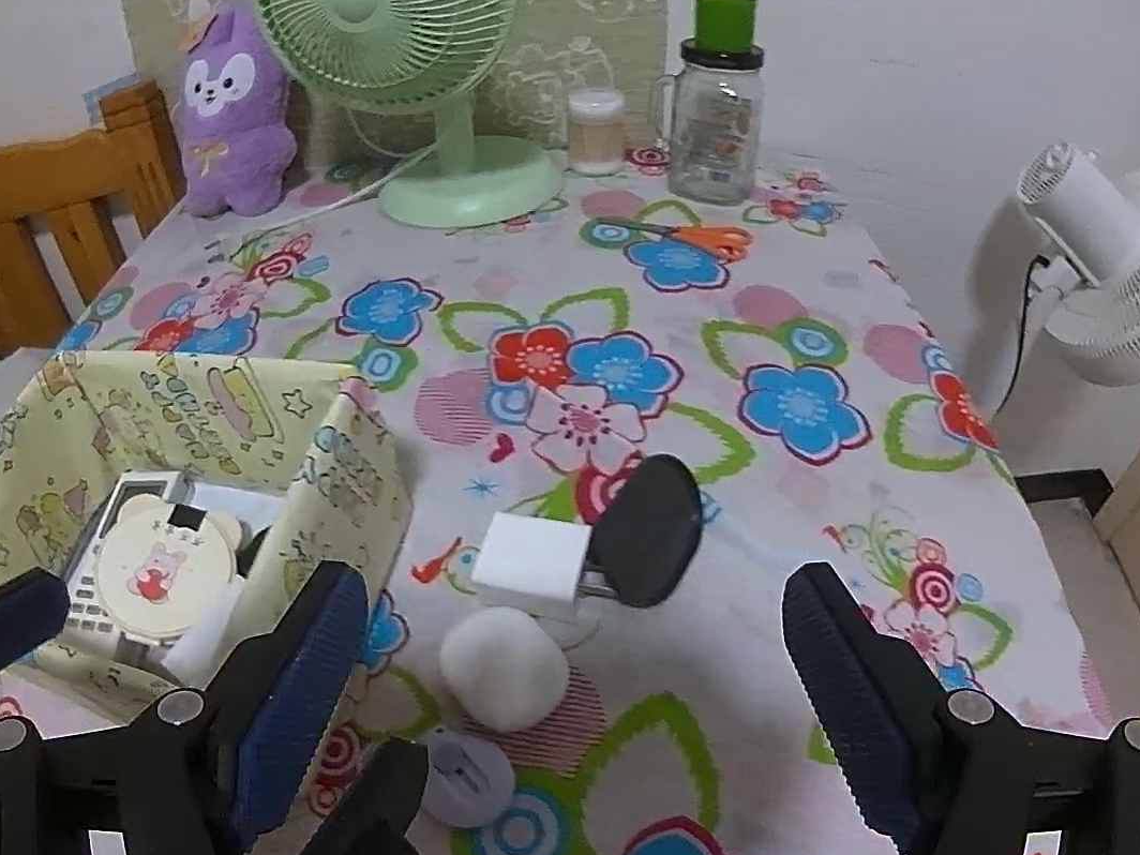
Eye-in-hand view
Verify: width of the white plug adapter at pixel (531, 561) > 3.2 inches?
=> No
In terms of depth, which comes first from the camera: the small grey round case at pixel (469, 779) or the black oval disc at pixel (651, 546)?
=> The small grey round case, I think.
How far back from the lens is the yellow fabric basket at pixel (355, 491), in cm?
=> About 25.6 centimetres.
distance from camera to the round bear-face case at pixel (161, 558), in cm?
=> 26.5 centimetres, roughly.
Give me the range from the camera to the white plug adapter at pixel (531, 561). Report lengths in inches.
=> I'd say 11.1 inches.
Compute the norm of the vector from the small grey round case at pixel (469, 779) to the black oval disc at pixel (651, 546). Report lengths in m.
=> Just about 0.129 metres.
